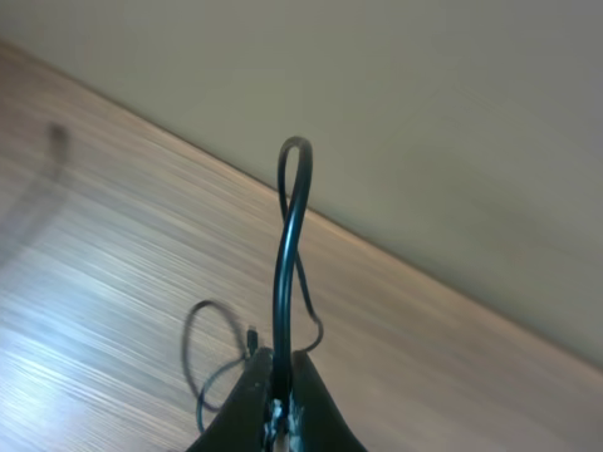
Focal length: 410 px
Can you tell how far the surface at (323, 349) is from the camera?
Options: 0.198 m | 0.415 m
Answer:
0.415 m
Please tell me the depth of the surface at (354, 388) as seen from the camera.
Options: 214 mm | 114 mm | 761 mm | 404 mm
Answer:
404 mm
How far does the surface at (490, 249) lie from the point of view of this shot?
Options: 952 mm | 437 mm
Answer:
437 mm
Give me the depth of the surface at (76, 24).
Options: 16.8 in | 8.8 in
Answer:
16.8 in
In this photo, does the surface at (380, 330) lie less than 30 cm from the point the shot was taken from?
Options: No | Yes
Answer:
No
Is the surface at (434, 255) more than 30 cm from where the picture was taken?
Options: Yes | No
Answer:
Yes
